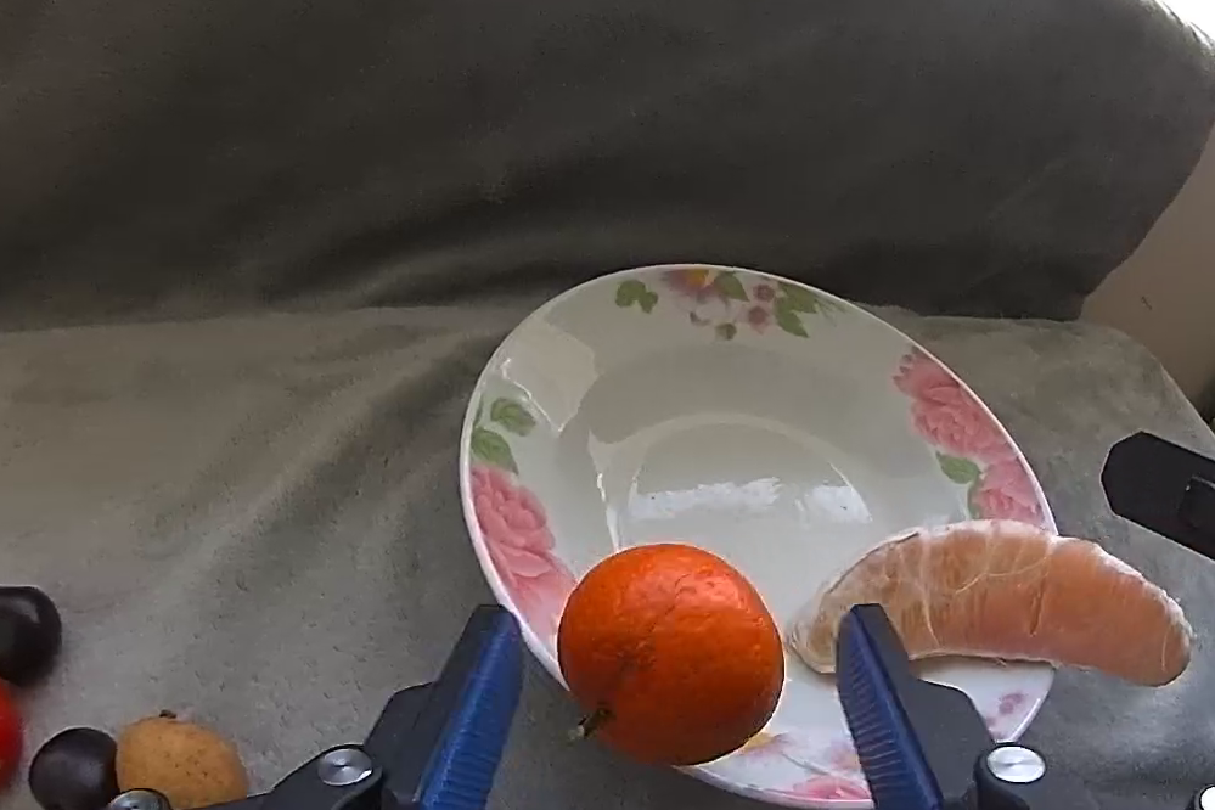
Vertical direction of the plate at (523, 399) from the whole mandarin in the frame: up
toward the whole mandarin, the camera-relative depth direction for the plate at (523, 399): closer
